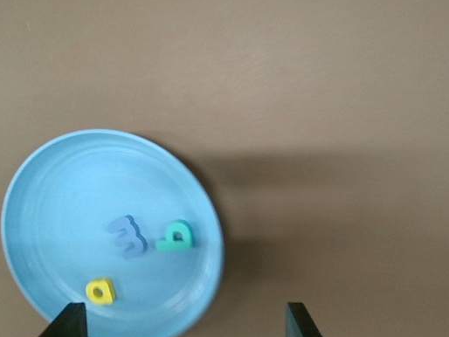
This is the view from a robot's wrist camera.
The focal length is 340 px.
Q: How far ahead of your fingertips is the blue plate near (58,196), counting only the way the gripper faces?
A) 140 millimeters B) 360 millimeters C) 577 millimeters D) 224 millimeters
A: A
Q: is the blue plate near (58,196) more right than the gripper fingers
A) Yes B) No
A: B
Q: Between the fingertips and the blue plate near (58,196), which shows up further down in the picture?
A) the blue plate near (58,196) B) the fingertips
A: B
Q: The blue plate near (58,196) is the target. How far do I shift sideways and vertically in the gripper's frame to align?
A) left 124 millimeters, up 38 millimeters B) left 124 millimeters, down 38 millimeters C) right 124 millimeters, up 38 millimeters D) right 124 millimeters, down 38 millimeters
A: A
